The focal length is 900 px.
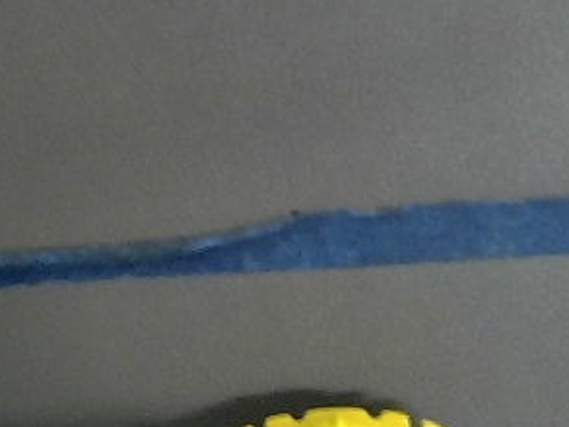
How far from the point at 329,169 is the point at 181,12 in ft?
0.11

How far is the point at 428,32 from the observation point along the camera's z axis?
0.14 metres

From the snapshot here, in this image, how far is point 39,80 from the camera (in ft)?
0.46

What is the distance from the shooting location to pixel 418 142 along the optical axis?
0.469 feet

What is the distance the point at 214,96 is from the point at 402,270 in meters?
0.04

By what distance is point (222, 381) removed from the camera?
0.15m

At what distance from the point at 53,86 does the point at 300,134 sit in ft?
0.13

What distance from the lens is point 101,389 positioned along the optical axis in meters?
0.15

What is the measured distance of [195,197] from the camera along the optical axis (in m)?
0.14

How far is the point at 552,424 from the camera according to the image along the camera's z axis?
154 millimetres

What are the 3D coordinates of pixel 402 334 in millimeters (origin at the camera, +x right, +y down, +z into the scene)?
(19, 20, 150)

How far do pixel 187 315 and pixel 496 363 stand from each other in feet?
0.17

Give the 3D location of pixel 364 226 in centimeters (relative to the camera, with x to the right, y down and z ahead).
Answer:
(1.3, 0.2, 14.5)

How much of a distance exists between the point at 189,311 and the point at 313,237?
0.94 inches

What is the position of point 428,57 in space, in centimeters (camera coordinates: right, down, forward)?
(2.2, -2.4, 14.0)

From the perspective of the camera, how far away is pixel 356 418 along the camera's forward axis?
0.457 ft

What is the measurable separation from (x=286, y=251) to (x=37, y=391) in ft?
0.16

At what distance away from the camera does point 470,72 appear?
0.462 ft
